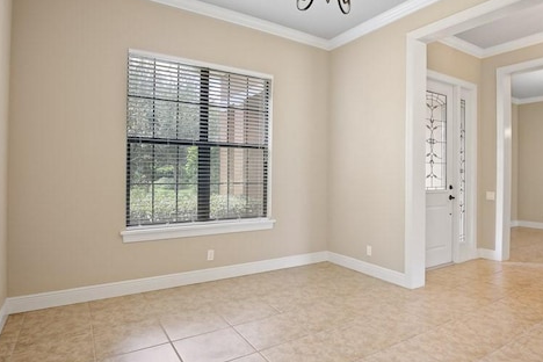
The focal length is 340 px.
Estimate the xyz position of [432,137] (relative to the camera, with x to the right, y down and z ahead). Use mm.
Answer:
(2182, -590, 4389)

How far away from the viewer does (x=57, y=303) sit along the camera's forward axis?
10.8 feet

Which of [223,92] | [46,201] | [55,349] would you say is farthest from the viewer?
[223,92]

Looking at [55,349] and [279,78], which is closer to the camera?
[55,349]

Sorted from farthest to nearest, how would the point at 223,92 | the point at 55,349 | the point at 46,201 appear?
the point at 223,92 → the point at 46,201 → the point at 55,349

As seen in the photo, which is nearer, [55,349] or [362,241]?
[55,349]

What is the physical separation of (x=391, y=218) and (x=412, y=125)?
1.08 m

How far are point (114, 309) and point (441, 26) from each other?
13.3ft

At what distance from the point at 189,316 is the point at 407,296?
2109mm

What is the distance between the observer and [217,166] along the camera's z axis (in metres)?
4.00

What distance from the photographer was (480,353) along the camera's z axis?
7.37 ft

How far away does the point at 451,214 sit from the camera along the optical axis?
4.53 m

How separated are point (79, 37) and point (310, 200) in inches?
122

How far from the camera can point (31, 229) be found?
3185 mm

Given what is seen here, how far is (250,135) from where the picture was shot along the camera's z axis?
13.8 feet

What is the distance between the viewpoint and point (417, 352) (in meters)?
2.30

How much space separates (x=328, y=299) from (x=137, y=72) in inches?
117

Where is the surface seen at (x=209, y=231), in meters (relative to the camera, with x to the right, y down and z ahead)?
(-0.68, 0.57, 3.97)

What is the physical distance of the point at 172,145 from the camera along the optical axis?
374 cm

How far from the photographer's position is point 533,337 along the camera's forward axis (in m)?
2.45

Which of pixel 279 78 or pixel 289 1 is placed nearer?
pixel 289 1

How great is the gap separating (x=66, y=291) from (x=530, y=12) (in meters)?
5.58

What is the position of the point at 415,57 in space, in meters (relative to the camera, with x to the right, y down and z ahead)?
(1.57, -1.34, 3.51)
